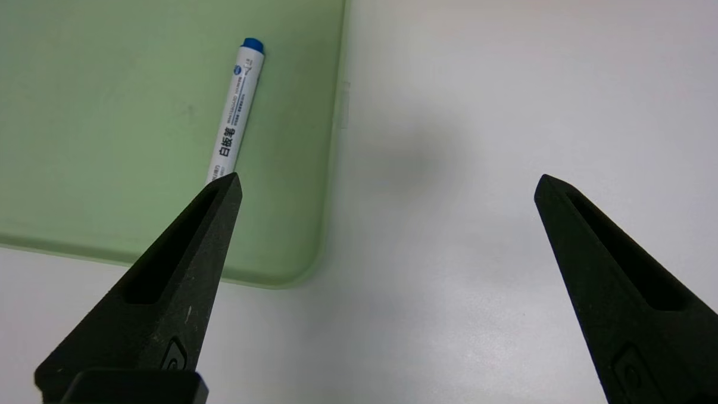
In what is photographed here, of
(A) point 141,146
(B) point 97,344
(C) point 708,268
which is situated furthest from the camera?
(A) point 141,146

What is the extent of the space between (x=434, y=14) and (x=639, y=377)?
23.7cm

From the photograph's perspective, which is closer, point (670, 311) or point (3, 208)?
point (670, 311)

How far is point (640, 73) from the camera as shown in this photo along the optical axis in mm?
234

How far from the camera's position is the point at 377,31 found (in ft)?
0.84

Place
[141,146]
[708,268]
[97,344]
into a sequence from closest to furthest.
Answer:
[97,344] → [708,268] → [141,146]

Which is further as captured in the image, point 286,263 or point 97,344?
point 286,263

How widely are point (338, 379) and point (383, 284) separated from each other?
7.2cm

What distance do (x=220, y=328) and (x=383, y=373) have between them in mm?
117

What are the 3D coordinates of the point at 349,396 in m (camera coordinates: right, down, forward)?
(-0.006, 0.130, 0.256)

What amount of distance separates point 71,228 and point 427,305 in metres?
0.27

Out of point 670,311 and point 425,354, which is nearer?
point 670,311

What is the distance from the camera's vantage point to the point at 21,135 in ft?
0.95

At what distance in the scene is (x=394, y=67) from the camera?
0.25m

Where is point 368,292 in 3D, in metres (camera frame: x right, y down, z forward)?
(0.006, 0.060, 0.255)

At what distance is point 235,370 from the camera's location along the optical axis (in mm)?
267

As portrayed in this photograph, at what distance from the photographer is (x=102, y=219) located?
0.28 meters

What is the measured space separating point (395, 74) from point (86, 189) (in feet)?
0.79

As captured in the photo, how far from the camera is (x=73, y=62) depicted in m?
0.28

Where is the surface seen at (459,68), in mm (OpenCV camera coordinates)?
(64, -86, 248)

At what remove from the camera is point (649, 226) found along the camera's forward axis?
232mm

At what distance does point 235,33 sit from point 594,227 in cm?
25.8

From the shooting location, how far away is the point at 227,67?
0.27 metres
